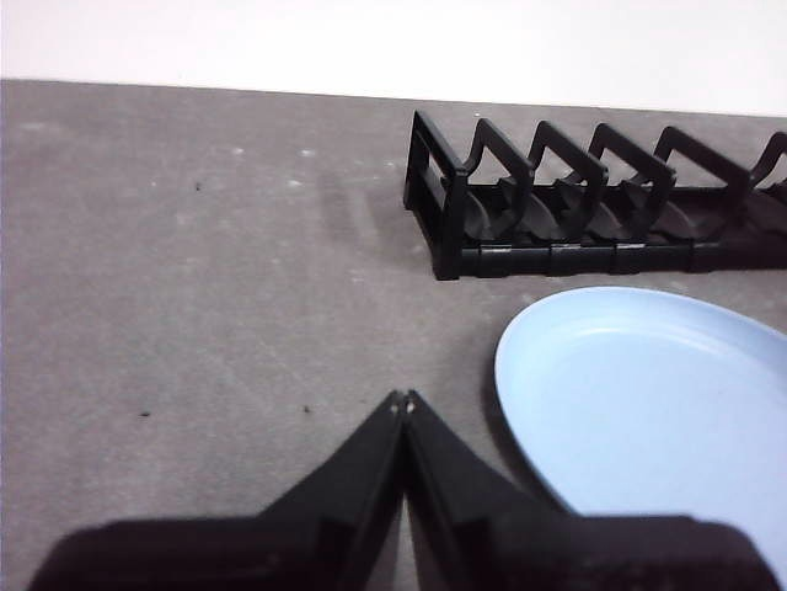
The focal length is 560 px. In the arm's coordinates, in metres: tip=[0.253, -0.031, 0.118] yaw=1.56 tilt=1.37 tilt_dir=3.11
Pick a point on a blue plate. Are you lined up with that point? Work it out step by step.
Blue plate: at (647, 411)
Where the gripper would land, going straight down: below the image
Gap right in the image ≈ 0.141 m
Gap up in the image ≈ 0.119 m
Image right, in the arm's axes = (cos(yaw), sin(yaw)) = (cos(1.56), sin(1.56)) = (0.011, 1.000)
Image up, in the arm's axes = (-sin(yaw), cos(yaw)) = (-1.000, 0.011)
Move = gap right * image right + gap up * image up = 0.141 * (0.011, 1.000) + 0.119 * (-1.000, 0.011) = (-0.117, 0.142) m
Target = tip + move = (0.253, -0.031) + (-0.117, 0.142) = (0.136, 0.111) m
Distance to move = sqrt((-0.117)^2 + 0.142^2) = 0.184 m
Lined up (within 0.02 m)? 0.184 >= 0.02, so no
